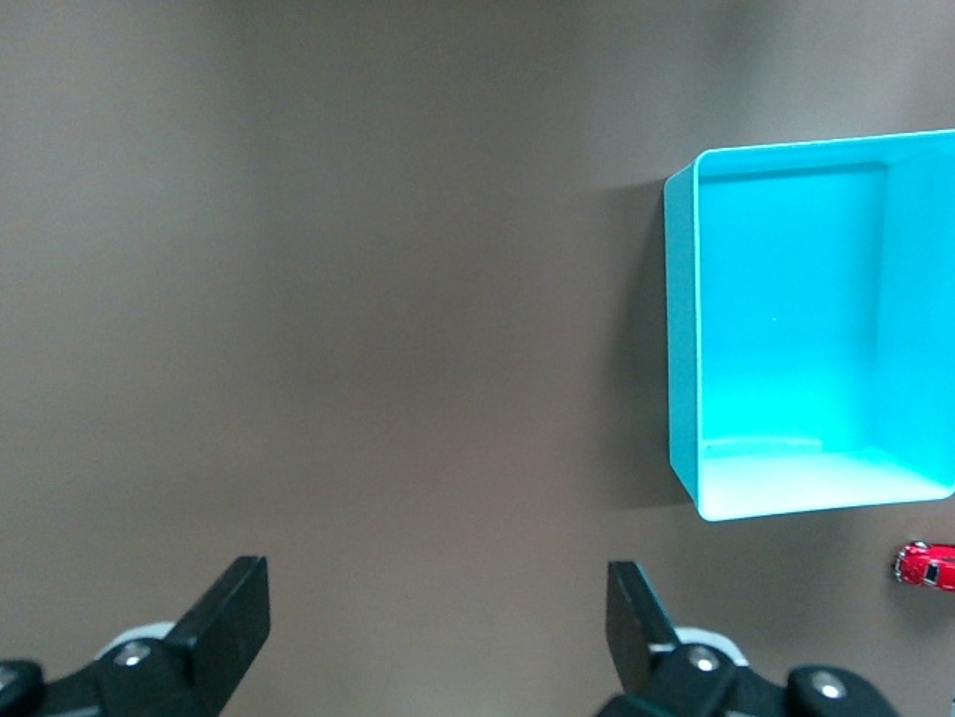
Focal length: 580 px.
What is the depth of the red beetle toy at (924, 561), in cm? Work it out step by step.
True size: about 4.7 cm
Edge pixels: (923, 586), (926, 542)
Size in pixels = sqrt((926 - 923)^2 + (586 - 542)^2) = 44 px
Depth = focal length * true size / size in pixels = 580 * 4.7 / 44 = 62.0 cm
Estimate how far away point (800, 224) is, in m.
0.568
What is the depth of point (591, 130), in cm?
54.4
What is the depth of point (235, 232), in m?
0.550
